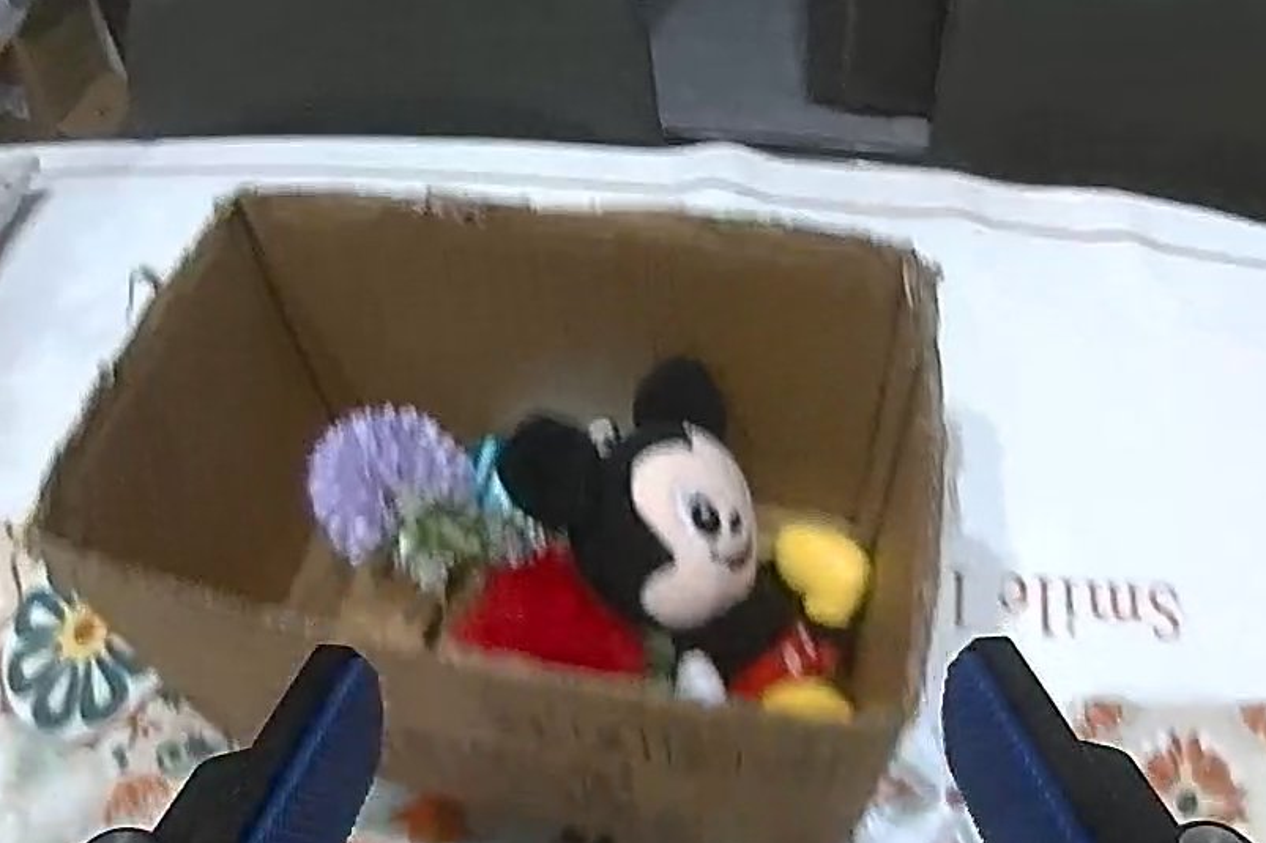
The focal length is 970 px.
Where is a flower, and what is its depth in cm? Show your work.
Position in the image: (385, 462)
Edge pixels: (314, 511), (448, 434)
Size in pixels = sqrt((448 - 314)^2 + (511 - 434)^2) = 155 px
True size: about 5.7 cm
Distance from the camera = focal length * true size / size in pixels = 970 * 5.7 / 155 = 35.7 cm
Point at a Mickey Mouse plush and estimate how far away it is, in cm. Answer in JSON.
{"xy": [656, 512], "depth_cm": 28.8}
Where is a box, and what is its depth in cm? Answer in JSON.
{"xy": [306, 306], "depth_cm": 34.6}
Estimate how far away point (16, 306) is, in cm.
51.4
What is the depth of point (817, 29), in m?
1.67
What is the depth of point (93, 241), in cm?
54.2
